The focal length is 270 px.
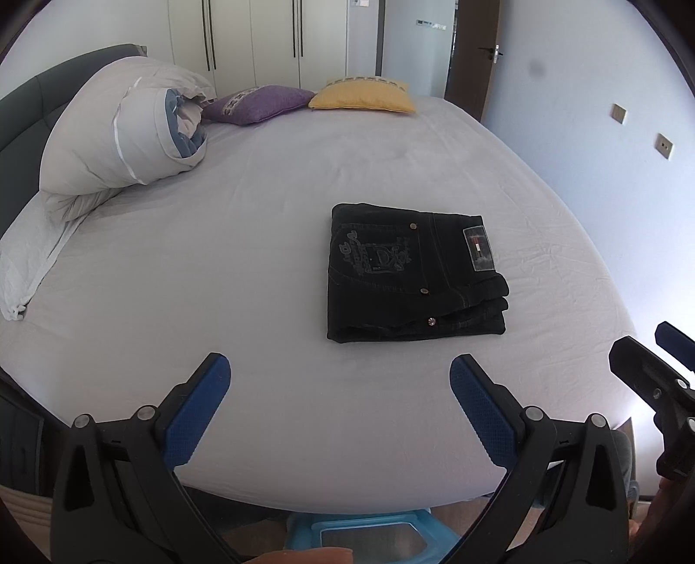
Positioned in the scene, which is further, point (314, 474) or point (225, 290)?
point (225, 290)

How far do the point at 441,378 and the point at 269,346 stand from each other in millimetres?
181

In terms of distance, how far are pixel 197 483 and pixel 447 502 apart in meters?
0.246

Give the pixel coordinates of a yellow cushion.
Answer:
[360,94]

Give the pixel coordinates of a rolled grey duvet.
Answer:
[126,139]

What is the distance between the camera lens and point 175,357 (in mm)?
258

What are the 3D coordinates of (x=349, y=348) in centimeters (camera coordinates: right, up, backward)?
(0.4, -6.0, -26.7)

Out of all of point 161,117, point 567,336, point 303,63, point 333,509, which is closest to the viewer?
point 333,509

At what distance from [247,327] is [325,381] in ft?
0.350

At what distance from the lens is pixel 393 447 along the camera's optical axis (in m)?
0.211

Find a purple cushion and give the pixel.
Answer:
(260, 104)

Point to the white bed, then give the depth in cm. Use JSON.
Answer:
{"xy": [260, 242], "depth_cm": 34.7}

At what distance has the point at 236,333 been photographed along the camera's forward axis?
0.911 ft

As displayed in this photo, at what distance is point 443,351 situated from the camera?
258 millimetres

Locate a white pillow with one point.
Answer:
(31, 256)

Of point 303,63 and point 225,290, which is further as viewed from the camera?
point 303,63

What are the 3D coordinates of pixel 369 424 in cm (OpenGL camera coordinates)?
(2.1, -12.6, -22.4)

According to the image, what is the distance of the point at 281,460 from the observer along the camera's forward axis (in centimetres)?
20.4

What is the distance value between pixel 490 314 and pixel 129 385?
44.2cm

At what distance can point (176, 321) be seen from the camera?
28.3cm

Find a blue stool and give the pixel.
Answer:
(369,537)

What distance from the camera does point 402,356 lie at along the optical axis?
257mm

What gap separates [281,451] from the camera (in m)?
0.210
